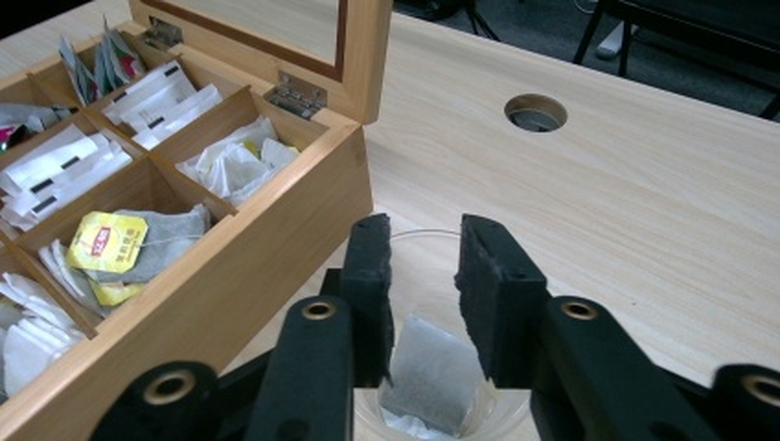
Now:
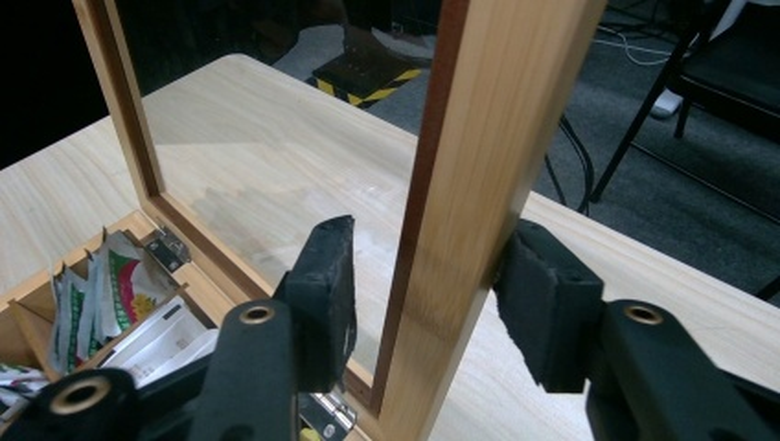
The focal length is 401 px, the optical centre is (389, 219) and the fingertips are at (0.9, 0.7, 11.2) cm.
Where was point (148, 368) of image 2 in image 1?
[154, 115]
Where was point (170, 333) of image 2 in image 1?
[171, 89]
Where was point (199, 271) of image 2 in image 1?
[191, 46]
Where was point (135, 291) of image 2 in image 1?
[136, 72]
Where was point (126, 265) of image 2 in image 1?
[125, 57]
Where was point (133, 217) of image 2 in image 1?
[127, 24]
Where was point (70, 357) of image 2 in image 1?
[89, 93]
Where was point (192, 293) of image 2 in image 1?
[187, 58]
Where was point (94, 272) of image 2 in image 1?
[100, 54]
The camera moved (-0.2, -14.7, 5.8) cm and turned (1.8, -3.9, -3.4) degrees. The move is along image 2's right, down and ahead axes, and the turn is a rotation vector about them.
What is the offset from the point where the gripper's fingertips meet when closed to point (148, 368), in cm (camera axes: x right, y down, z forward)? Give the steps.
In image 1: (154, 115)
Lens distortion: small
Corrected for the turn = (154, 115) rotated by (-1.8, 3.9, 3.4) degrees = (197, 119)
Shift in y = 119 − 368 = -249 px
Pixels from centre = 119 − 219 = -100 px
Depth = (focal length × move down − pixels from centre × move ahead) ÷ shift = (401 × (-14.7) − (-100) × 5.8) ÷ (-249) = (-5894.7 − (-580)) ÷ (-249) = -5314.7 ÷ (-249) = 21.3 cm
Right of the camera = (x − centre x) × depth ÷ focal length = (148 − 389) × 21.3 ÷ 401 = -12.8 cm
Down from the camera = (y − centre y) × depth ÷ focal length = (368 − 219) × 21.3 ÷ 401 = 7.9 cm
From the fingertips = (right, down, depth) − fingertips = (-12.8, 7.9, 21.3) − (0.9, 0.7, 11.2) = (-13.7, 7.2, 10.1) cm
Between the fingers? no
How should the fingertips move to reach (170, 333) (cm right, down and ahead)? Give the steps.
In image 1: (171, 89)
Lens distortion: small
Corrected for the turn = (171, 89) rotated by (-1.8, 3.9, 3.4) degrees = (214, 95)
Shift in y = 95 − 333 = -238 px
Pixels from centre = 95 − 219 = -124 px
Depth = (focal length × move down − pixels from centre × move ahead) ÷ shift = (401 × (-14.7) − (-124) × 5.8) ÷ (-238) = (-5894.7 − (-719.2)) ÷ (-238) = -5175.5 ÷ (-238) = 21.7 cm
Right of the camera ≈ -12.0 cm
Down from the camera ≈ 6.2 cm
From the fingertips = (right, down, depth) − fingertips = (-12.0, 6.2, 21.7) − (0.9, 0.7, 11.2) = (-12.9, 5.5, 10.5) cm
Between the fingers? no
